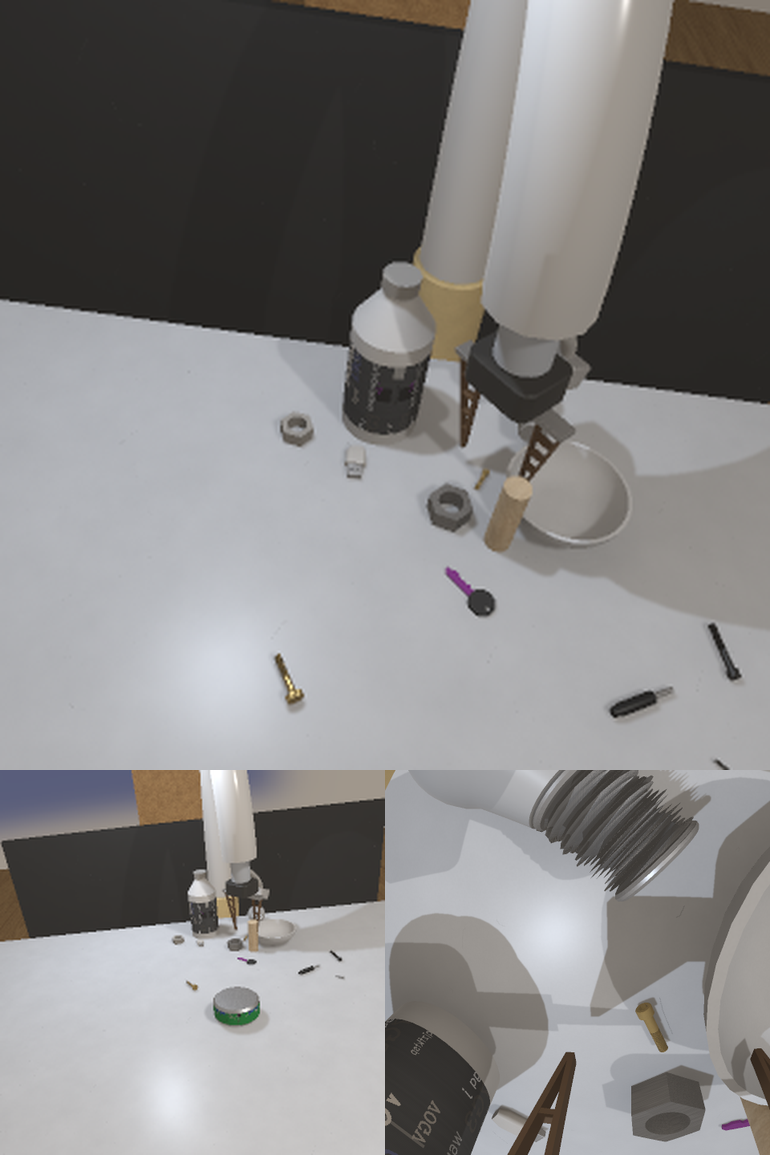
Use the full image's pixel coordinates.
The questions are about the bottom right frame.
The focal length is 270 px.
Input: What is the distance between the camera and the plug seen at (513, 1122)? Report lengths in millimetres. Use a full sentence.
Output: The camera's distance to the plug seen at (513, 1122) comes out to 136 mm.
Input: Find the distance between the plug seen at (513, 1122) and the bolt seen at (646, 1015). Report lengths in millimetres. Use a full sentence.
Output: The direct distance between the plug seen at (513, 1122) and the bolt seen at (646, 1015) works out to 106 mm.
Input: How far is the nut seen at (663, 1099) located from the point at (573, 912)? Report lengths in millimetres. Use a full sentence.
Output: The distance of the nut seen at (663, 1099) from the point at (573, 912) is about 81 mm.
